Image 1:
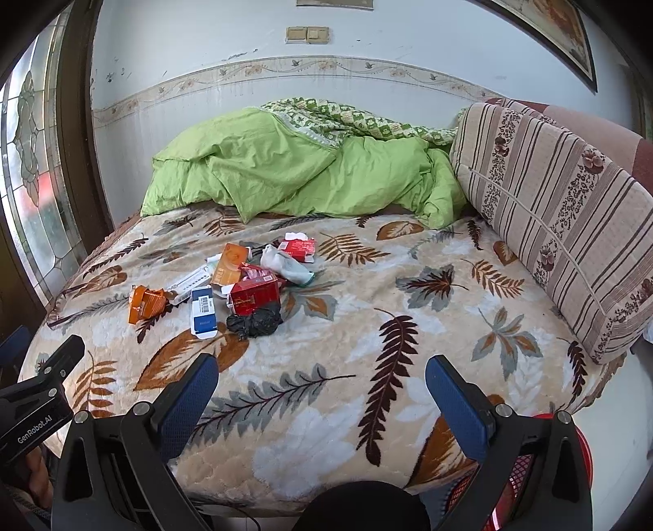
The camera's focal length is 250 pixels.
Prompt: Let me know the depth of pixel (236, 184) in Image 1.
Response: 24.8 inches

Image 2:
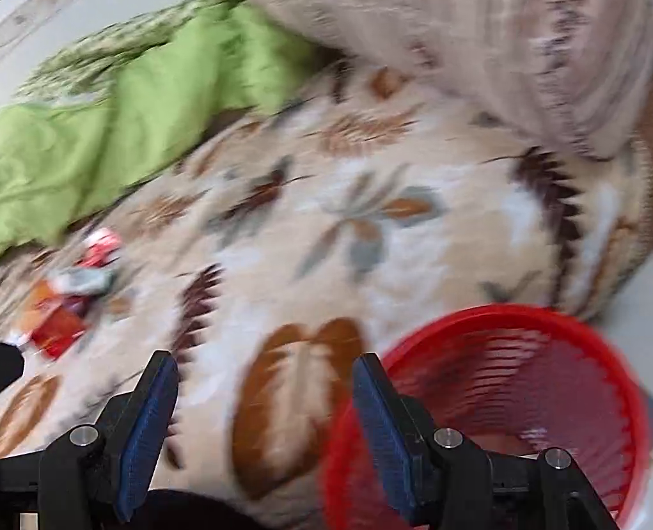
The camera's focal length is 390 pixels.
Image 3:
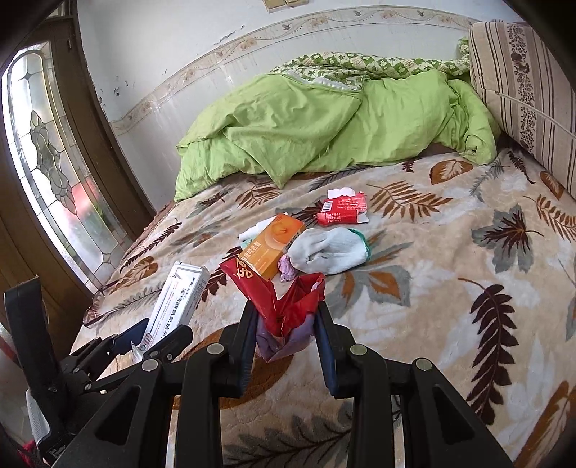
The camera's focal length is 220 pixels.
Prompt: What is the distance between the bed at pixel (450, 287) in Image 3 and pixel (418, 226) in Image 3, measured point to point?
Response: 4.8 inches

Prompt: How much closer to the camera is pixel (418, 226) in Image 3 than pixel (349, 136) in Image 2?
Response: 10.0 inches

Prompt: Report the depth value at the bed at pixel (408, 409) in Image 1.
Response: 10.0 inches

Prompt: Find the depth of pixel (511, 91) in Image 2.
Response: 12.8 inches

